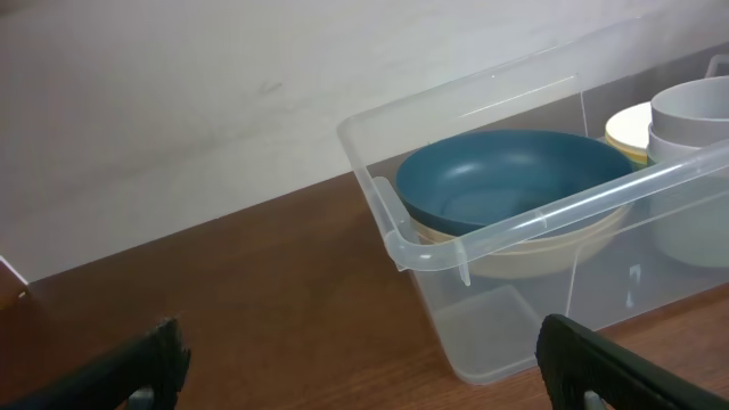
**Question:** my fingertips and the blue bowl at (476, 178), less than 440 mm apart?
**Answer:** yes

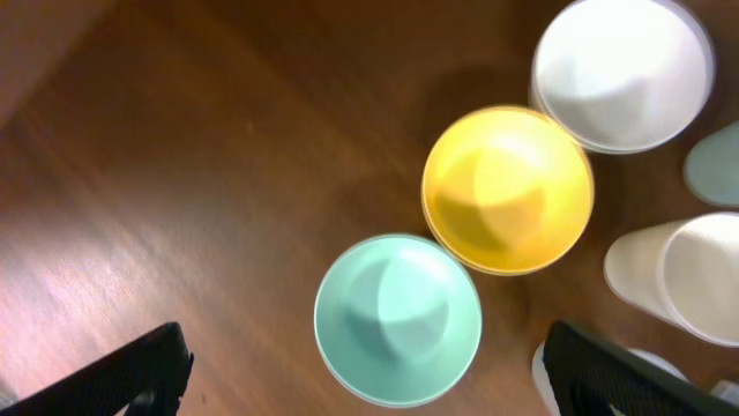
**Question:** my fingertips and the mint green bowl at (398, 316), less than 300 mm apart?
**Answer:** yes

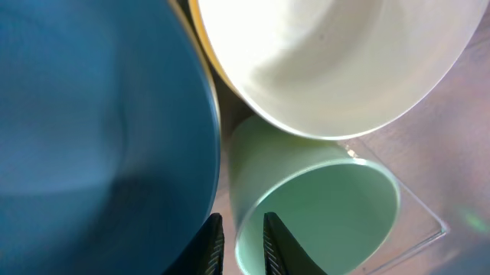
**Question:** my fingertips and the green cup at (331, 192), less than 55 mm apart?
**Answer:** no

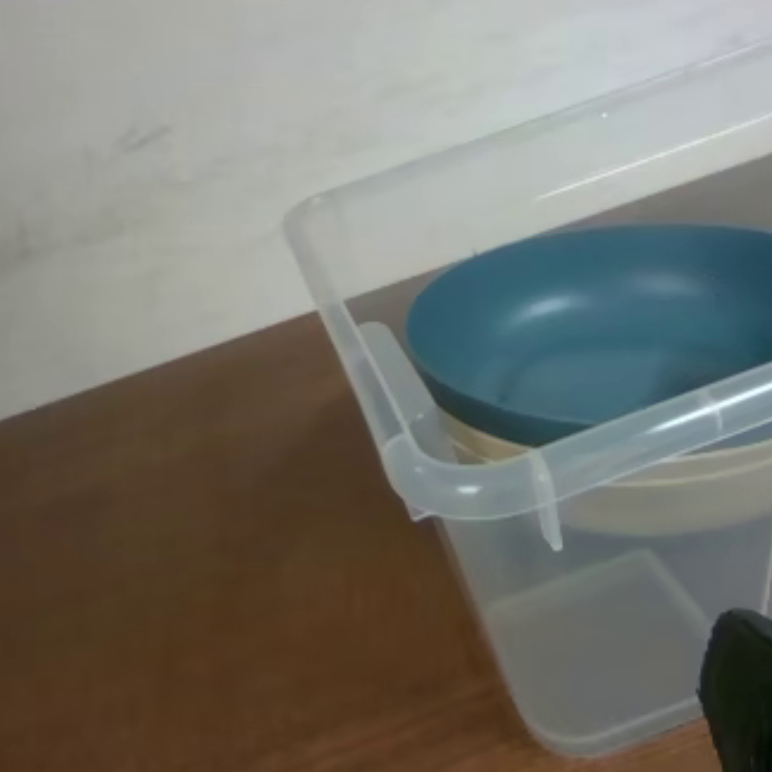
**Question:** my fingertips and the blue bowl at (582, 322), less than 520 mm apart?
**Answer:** yes

